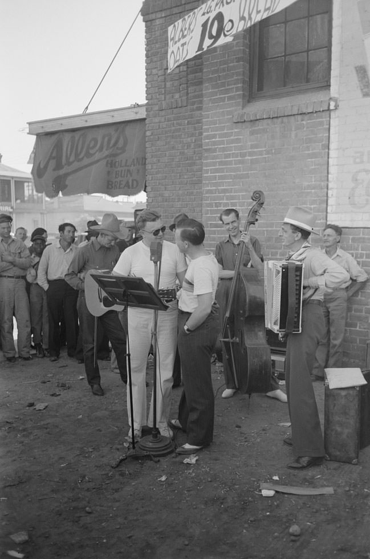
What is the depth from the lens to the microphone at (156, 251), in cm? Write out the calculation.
Edge pixels: (156, 241), (156, 262)
True size across the view ≈ 17.6 cm
Size in pixels = 262 - 241 = 21 px
Focal length ≈ 550 px
Distance from the camera = focal length · true size / size in pixels = 550 · 17.6 / 21 = 461.0 cm
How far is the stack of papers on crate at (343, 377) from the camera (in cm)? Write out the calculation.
Edge pixels: (325, 382), (366, 380)
True size across the view ≈ 34.3 cm
Size in pixels = √((366 - 325)² + (382 - 380)²) = 41 px
Distance from the camera = focal length · true size / size in pixels = 550 · 34.3 / 41 = 460.1 cm
